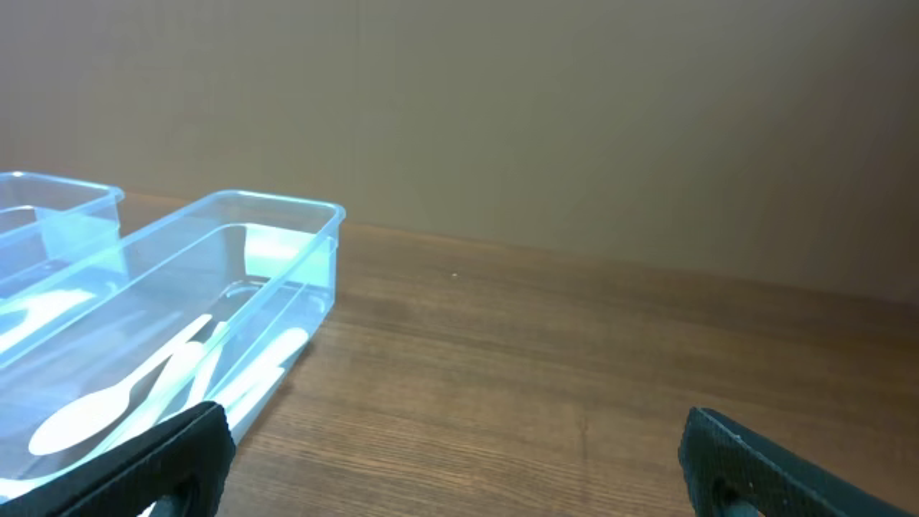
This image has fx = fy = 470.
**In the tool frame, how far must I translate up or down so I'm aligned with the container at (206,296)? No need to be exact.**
Down by 15 centimeters

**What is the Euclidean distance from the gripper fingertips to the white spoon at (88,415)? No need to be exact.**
34 centimeters

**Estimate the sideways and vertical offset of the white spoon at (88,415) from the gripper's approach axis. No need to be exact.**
Left by 25 centimeters, then down by 16 centimeters

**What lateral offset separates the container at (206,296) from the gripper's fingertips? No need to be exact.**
Left by 25 centimeters

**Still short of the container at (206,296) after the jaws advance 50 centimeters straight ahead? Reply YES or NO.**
NO

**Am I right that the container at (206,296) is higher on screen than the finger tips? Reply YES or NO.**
YES

